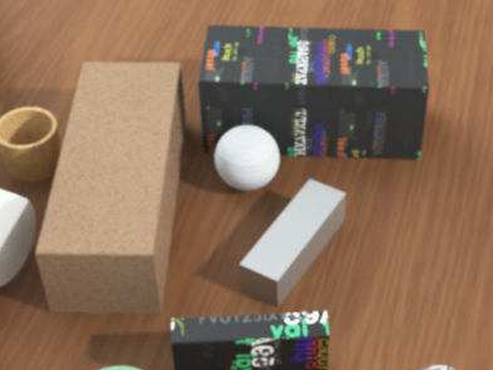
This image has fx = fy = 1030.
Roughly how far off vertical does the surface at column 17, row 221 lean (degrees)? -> Roughly 0°
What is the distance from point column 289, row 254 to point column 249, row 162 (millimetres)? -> Roughly 76 mm
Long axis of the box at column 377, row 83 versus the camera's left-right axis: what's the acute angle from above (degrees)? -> Roughly 4°
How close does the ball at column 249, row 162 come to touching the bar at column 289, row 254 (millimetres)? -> Roughly 26 mm
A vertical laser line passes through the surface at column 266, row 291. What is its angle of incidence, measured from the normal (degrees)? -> Roughly 90°
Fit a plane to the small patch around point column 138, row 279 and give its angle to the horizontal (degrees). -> Roughly 90°
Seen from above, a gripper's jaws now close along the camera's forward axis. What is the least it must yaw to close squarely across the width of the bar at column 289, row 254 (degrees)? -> Roughly 58°
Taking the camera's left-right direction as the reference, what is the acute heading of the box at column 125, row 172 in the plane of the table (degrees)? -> Roughly 87°
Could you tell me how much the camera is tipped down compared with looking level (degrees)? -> Roughly 44°
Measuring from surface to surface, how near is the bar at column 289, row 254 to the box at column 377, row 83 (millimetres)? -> Roughly 47 mm
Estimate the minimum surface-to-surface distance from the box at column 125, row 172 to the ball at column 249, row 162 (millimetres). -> Roughly 26 mm
